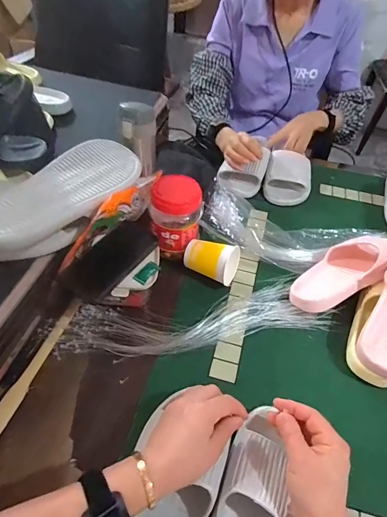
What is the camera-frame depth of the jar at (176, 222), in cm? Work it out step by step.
Opposite edges: (176, 174), (176, 259)
Real size across the view: about 15.3 cm
Size in the image = 259 - 174 = 85 px
Focal length: about 350 px
Distance = focal length * real size / size in the image = 350 * 15.3 / 85 = 63.0 cm
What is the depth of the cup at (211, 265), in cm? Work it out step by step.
Opposite edges: (186, 248), (237, 268)
Real size across the view: about 9.8 cm
Size in the image = sqrt((237 - 186)^2 + (268 - 248)^2) = 55 px
Distance = focal length * real size / size in the image = 350 * 9.8 / 55 = 62.4 cm
